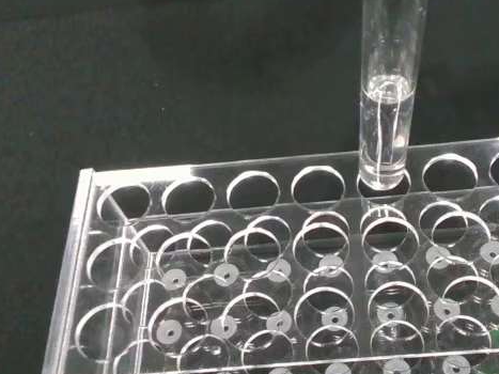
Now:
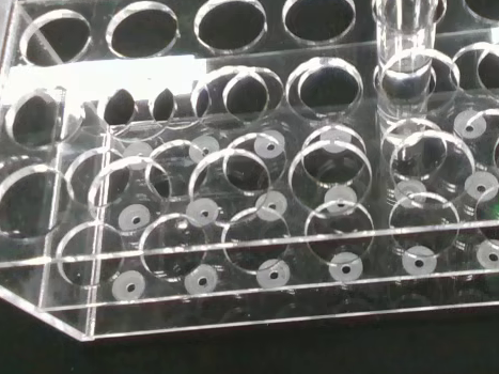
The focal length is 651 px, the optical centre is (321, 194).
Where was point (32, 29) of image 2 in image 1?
[105, 195]
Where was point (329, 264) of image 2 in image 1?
[325, 373]
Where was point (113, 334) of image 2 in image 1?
out of view
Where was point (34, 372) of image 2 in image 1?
out of view
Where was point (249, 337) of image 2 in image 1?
out of view
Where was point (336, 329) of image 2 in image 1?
out of view
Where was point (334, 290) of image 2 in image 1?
out of view
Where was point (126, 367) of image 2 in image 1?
out of view
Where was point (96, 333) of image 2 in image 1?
out of view
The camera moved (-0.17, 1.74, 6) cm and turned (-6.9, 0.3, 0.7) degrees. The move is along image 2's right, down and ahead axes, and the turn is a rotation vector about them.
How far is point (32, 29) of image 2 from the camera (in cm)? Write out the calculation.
In image 1: (105, 195)
Lens distortion: small
Without the rotation = (105, 195) rotated by (6.9, -0.3, -0.7) degrees = (99, 119)
Parallax in y = 119 - 29 = 90 px
Pixels from centre = 119 - 194 = -75 px
Depth = (focal length * move down - pixels from centre * move ahead) / parallax = (651 * 1.74 - (-75) * 6) / 90 = (1132.74 - (-450)) / 90 = 1582.74 / 90 = 17.6 cm
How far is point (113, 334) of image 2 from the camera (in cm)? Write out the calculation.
In image 1: out of view, so can't triangulate
Estimated depth: about 21.3 cm
